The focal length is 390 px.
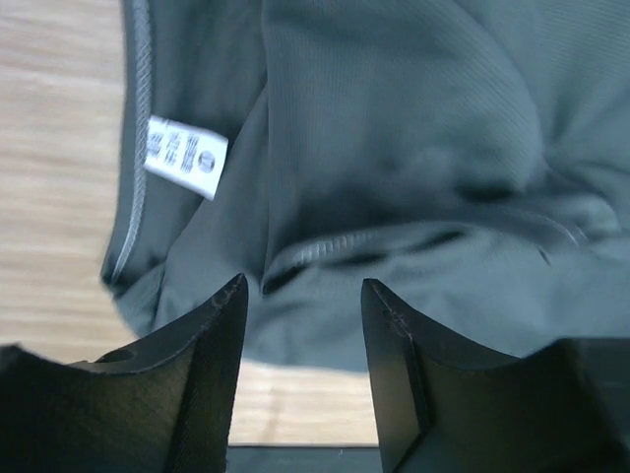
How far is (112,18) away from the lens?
124mm

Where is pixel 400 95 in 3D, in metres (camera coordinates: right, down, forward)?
(0.030, -0.052, 0.139)

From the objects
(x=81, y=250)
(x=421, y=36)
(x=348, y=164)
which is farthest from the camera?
(x=81, y=250)

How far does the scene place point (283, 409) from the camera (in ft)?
0.835

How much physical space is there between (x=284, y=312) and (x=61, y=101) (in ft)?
0.402

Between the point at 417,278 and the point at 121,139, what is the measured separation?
0.439ft

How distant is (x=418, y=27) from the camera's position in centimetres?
12.9

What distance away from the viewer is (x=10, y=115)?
0.139m

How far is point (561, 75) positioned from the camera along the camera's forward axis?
0.146 meters

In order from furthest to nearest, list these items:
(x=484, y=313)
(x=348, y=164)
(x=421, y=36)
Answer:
1. (x=484, y=313)
2. (x=348, y=164)
3. (x=421, y=36)

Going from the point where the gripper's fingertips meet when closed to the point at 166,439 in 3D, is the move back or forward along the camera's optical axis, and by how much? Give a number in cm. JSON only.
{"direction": "back", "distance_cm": 8.5}

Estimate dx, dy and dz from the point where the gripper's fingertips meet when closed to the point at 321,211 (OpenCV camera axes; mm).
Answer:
(6, -30, 12)

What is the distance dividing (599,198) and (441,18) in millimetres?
109

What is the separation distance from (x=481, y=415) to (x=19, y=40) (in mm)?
167

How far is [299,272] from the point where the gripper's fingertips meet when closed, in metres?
0.017

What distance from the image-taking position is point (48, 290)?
0.184 m

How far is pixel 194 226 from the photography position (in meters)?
0.166

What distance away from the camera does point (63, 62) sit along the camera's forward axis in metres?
0.130

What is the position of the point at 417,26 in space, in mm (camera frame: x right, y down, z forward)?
(34, -71, 128)

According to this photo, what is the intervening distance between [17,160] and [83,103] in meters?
0.037

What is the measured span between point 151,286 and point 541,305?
20.9cm

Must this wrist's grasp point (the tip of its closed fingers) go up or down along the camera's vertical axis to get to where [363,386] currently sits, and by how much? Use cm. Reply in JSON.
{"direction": "down", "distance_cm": 7.7}

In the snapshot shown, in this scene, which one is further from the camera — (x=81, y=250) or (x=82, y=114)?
(x=81, y=250)

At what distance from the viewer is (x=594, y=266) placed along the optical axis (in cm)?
20.2

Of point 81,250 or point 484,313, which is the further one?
point 484,313

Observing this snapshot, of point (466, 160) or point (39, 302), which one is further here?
point (39, 302)

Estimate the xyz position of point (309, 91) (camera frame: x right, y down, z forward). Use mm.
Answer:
(-2, -52, 137)
